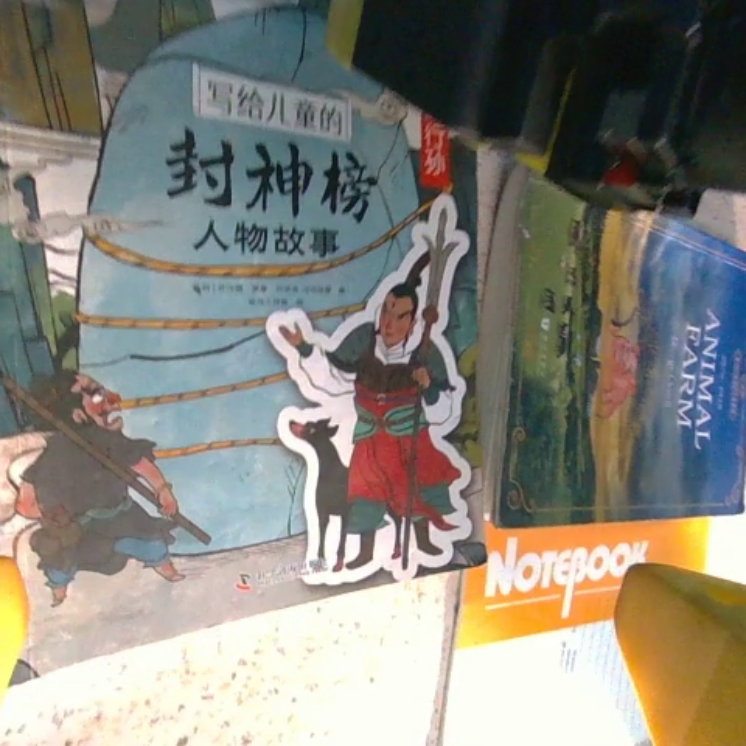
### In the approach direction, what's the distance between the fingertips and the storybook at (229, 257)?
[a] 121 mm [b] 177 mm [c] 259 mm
[a]

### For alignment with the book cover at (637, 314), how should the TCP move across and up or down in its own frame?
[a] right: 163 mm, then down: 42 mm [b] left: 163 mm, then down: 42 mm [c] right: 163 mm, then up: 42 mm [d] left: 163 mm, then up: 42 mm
[a]

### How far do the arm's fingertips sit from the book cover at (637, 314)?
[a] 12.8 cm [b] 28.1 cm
[b]

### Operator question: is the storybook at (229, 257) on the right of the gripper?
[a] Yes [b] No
[b]

